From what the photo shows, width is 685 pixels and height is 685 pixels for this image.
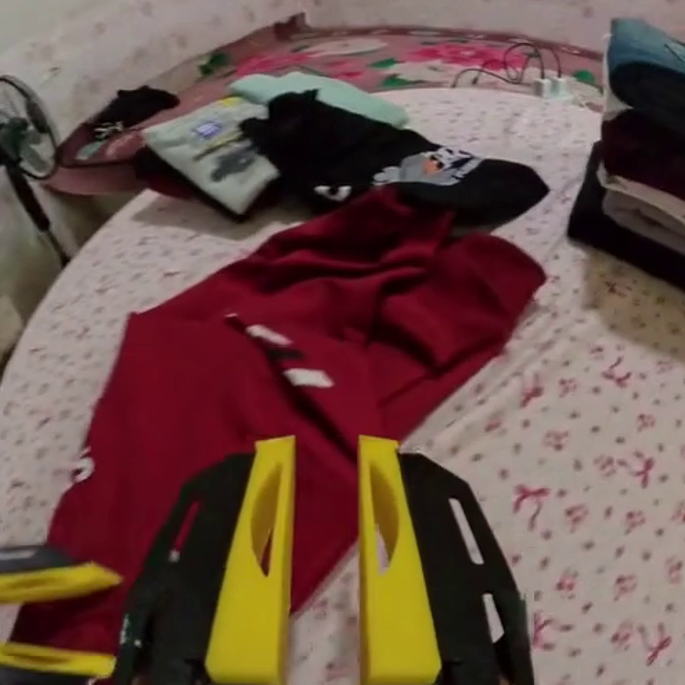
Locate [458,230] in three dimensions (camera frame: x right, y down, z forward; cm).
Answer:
(12.2, -12.2, 40.2)

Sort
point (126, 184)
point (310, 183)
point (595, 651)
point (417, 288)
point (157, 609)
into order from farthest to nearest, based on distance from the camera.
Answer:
point (126, 184)
point (310, 183)
point (417, 288)
point (595, 651)
point (157, 609)

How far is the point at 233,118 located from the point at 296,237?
25.0 centimetres

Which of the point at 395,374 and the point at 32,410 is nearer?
the point at 395,374

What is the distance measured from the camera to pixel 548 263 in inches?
14.48

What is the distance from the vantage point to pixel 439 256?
35.0 cm

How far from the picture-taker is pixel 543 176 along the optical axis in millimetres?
474

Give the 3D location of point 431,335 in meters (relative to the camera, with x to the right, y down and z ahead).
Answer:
(0.069, -0.007, 0.300)

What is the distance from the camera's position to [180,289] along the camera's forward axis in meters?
0.426

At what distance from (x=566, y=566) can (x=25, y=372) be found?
614 mm

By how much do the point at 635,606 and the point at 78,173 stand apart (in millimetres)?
1926

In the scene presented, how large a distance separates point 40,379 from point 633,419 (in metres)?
0.617

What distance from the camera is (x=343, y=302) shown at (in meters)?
0.321

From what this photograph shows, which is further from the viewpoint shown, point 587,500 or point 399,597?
point 587,500

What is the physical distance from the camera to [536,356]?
11.88 inches

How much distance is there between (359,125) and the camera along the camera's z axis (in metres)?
0.484

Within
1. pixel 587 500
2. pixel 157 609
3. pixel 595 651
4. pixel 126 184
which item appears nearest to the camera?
pixel 157 609

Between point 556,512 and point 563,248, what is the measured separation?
0.282 metres

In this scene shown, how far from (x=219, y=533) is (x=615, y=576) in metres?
0.261

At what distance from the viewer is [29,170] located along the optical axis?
1.062 m

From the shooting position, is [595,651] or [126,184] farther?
[126,184]

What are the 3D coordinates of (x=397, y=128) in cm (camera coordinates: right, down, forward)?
(7.9, -30.5, 51.6)

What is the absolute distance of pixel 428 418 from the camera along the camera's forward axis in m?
0.280
